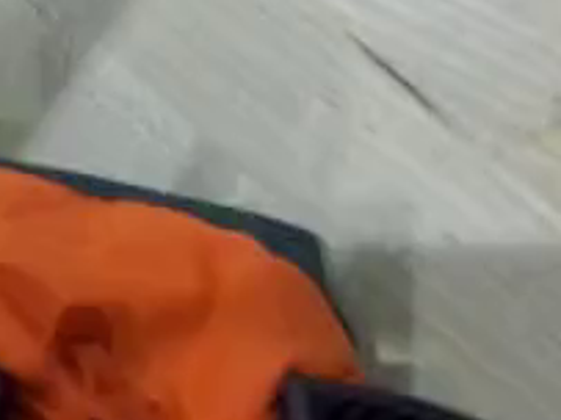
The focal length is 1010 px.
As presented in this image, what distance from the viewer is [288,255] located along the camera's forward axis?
0.266m

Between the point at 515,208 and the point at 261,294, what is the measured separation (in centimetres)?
8.1

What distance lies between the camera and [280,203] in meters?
0.278

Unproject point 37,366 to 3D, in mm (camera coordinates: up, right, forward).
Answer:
(-32, -50, 201)

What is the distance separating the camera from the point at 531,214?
0.272m

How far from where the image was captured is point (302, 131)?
0.279m

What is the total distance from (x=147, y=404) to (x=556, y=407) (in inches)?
4.57

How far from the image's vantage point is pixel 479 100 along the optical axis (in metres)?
0.275

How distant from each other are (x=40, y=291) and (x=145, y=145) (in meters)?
0.081

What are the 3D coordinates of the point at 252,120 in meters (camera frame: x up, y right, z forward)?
(0.024, -0.008, 0.280)

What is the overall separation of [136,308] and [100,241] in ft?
0.066

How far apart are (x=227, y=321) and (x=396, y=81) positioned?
0.299 feet

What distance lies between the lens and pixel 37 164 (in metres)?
0.284

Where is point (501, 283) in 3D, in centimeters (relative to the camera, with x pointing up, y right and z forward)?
(-1.9, 5.6, 27.2)

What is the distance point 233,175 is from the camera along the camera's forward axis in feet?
0.916

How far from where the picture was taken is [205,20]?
283mm

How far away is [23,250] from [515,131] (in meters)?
0.131

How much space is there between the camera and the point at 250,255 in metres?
0.233
